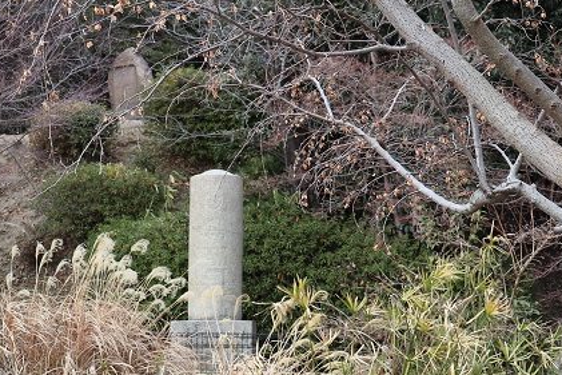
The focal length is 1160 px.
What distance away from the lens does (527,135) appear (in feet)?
13.8

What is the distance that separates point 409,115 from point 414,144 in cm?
32

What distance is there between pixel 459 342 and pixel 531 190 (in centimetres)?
186

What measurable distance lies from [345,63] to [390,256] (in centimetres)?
319

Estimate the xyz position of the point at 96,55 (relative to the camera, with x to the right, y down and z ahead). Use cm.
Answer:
(-277, -198, 1752)

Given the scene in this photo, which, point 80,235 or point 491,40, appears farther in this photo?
point 80,235

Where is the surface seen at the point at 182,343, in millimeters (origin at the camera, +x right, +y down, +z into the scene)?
(-682, 1078, 7917)

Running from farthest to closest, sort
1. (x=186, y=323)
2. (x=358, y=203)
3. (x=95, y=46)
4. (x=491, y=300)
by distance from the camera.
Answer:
(x=95, y=46) → (x=358, y=203) → (x=186, y=323) → (x=491, y=300)

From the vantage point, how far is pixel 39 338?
749 cm

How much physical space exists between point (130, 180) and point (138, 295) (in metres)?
8.20

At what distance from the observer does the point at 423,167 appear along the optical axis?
1084 cm

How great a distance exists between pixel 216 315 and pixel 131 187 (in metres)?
6.02

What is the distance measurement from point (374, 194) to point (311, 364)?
5381 mm

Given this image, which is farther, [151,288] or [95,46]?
[95,46]

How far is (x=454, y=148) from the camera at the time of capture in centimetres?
976

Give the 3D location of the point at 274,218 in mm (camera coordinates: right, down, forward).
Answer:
(-81, 369, 13813)

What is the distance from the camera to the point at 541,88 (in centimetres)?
414

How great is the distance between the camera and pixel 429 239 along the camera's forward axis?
12.2 m

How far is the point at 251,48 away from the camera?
30.7 ft

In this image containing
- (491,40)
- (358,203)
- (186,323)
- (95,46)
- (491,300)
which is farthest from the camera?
(95,46)

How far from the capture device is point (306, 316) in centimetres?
710

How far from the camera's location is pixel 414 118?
34.3 ft
